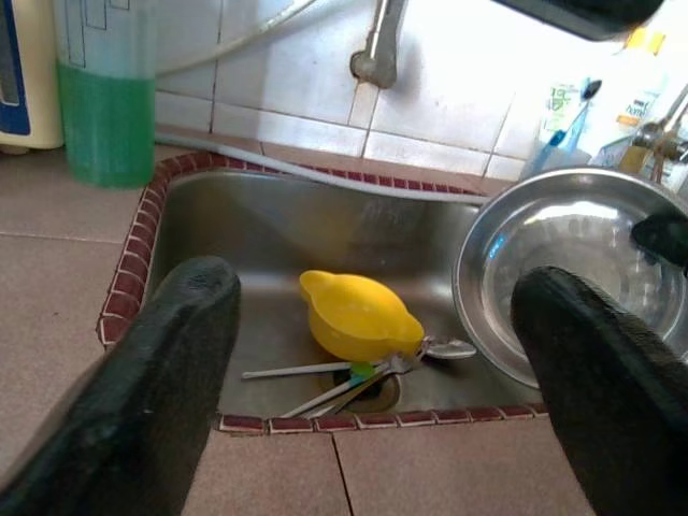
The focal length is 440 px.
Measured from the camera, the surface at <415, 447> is 18.8 cm away.
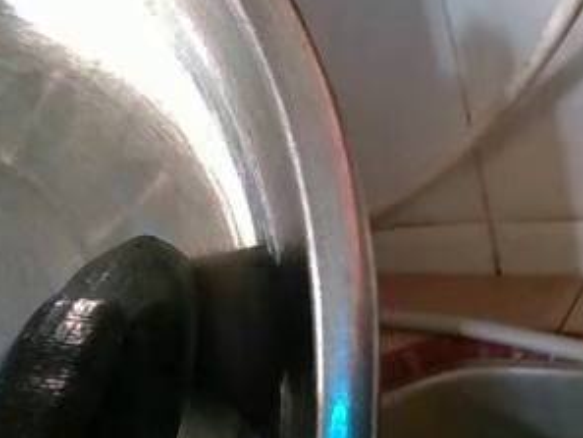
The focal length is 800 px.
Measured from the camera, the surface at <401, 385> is 41.1 cm away.
